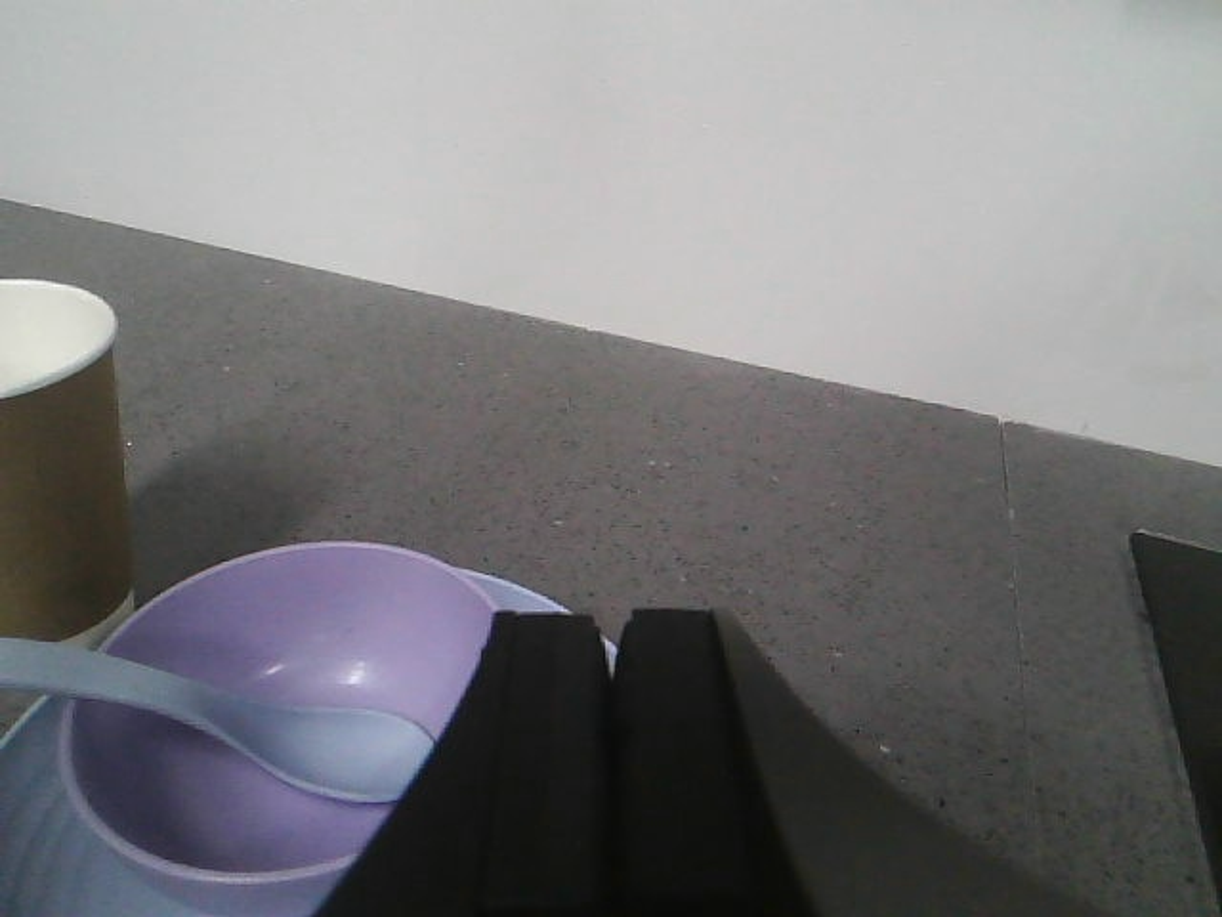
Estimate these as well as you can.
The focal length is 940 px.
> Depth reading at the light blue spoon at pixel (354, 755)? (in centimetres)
32.2
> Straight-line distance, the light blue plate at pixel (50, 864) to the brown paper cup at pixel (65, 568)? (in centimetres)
10.1
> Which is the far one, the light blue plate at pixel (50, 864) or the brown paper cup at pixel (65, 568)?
brown paper cup
